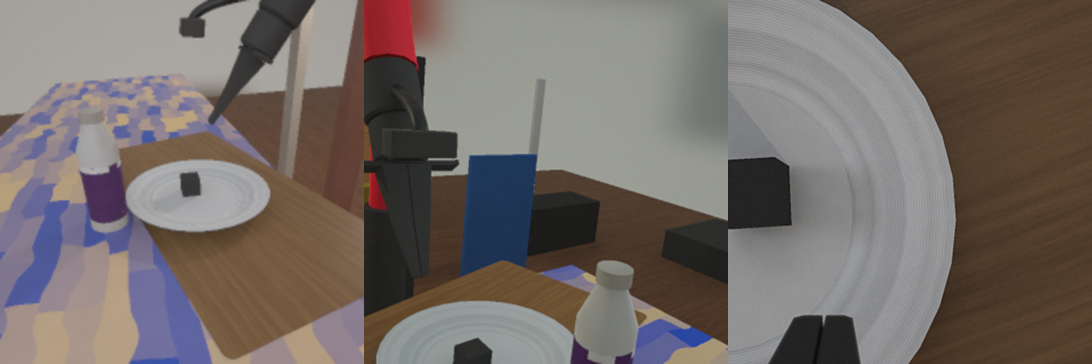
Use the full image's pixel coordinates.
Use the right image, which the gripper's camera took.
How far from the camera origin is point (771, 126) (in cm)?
22.0

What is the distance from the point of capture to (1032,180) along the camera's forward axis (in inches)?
8.93

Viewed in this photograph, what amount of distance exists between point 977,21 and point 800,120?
0.10 metres

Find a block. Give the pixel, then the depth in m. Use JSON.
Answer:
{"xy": [748, 193], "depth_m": 0.189}

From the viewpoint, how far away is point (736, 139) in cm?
21.9

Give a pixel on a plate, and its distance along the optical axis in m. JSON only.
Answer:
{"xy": [839, 178], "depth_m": 0.219}

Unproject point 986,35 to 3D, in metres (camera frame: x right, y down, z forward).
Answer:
(0.038, -0.073, 0.233)

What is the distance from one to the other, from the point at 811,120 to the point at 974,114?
79 mm

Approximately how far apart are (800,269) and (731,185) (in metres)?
0.05

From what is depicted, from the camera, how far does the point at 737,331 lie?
21.0 cm

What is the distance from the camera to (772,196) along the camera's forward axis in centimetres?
18.9

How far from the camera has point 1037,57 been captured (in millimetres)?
233

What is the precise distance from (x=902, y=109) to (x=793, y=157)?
0.184 feet

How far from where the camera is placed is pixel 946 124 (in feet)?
0.75

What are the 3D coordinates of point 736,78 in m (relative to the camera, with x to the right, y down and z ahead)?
(-0.082, -0.049, 0.220)

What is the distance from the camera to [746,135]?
219mm
